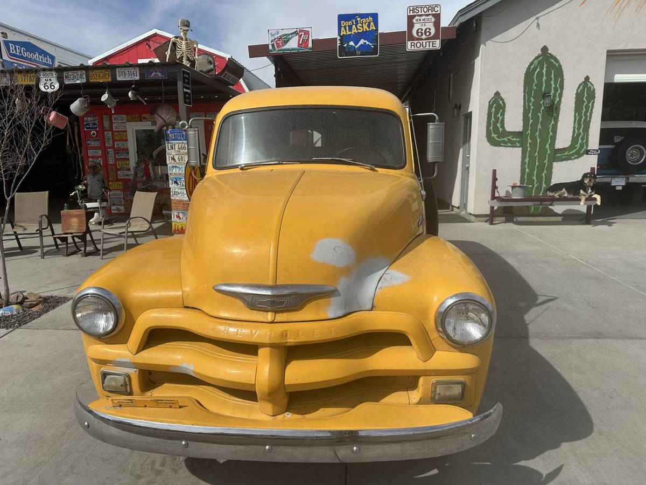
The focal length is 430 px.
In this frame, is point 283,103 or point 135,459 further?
point 283,103

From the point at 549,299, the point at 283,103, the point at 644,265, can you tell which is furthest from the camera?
the point at 644,265

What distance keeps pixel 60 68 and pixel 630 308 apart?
10.1m

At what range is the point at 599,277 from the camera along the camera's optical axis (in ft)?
19.1

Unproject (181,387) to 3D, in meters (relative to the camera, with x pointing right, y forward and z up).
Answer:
(-0.72, 2.20, -0.74)

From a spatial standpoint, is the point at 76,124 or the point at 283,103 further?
the point at 76,124

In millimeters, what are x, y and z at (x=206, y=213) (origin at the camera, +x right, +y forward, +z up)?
(-676, 2514, 168)

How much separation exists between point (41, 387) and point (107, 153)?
10367mm

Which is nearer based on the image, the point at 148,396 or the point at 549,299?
the point at 148,396

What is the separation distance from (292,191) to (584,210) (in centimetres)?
1021

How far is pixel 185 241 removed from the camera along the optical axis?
2.62 meters

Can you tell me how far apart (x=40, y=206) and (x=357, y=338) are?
8.25m

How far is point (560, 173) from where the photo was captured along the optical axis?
9.97 m

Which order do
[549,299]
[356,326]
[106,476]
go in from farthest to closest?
[549,299], [106,476], [356,326]

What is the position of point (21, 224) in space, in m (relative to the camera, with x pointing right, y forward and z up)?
(-5.53, 7.91, 0.33)

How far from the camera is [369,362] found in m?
2.03

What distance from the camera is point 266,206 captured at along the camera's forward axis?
2398 millimetres

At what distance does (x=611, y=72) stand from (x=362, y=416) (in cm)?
1123

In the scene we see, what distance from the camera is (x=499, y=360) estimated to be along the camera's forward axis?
11.9 ft

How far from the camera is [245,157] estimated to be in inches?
136

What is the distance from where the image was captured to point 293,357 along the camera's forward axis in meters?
2.05

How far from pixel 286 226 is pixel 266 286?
367 millimetres

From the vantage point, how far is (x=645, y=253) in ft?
23.3
